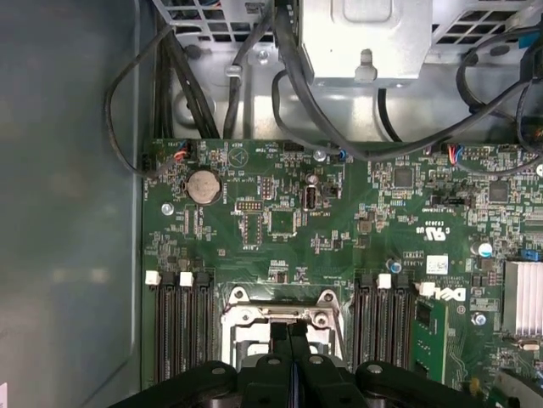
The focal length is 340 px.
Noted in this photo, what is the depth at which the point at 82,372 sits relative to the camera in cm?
15.6

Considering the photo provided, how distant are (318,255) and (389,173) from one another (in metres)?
0.066

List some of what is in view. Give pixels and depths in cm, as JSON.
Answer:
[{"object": "round coin battery", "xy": [202, 184], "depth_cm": 20.4}, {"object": "green motherboard", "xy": [254, 221], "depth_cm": 21.0}]

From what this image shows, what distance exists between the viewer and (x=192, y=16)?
0.184 m

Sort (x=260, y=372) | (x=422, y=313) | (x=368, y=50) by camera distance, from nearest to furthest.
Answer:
(x=260, y=372)
(x=368, y=50)
(x=422, y=313)

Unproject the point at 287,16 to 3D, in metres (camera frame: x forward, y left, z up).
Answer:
(0.142, -0.008, 0.081)

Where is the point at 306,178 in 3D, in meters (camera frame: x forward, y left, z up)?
(0.204, -0.023, 0.018)

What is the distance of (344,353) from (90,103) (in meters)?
0.195

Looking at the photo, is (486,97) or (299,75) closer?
(299,75)

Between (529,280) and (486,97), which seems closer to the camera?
(529,280)

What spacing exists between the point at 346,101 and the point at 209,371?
18.0 cm

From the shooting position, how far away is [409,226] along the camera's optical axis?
0.206 meters

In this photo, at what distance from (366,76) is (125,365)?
0.660 feet

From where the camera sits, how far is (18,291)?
0.381 ft

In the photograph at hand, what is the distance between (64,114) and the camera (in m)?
0.138

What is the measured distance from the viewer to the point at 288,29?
0.138m

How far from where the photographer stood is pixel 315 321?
202 millimetres

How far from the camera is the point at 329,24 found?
0.410 feet
